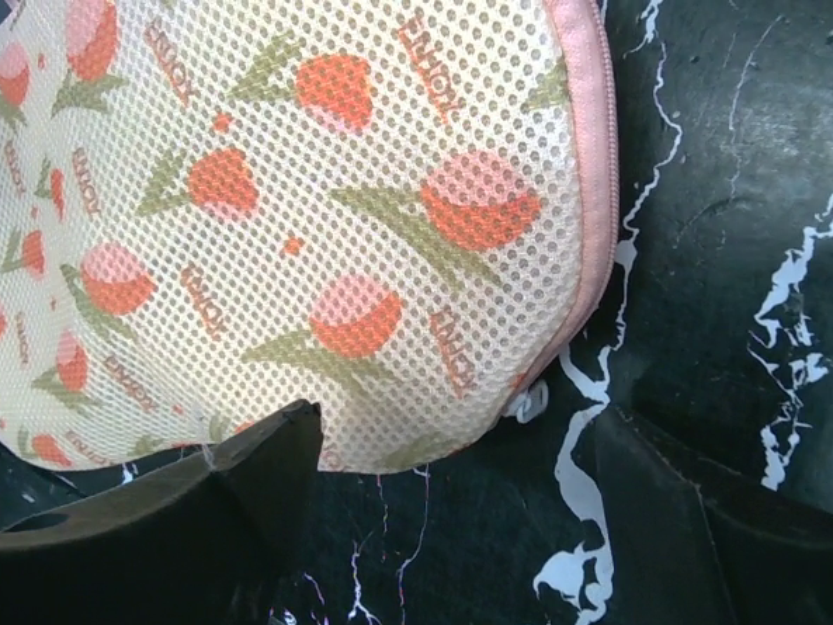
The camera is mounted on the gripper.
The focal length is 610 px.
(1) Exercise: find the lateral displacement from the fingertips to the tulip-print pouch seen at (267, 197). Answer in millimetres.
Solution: Left 50 millimetres
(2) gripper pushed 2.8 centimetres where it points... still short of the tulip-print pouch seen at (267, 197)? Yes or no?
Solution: Yes
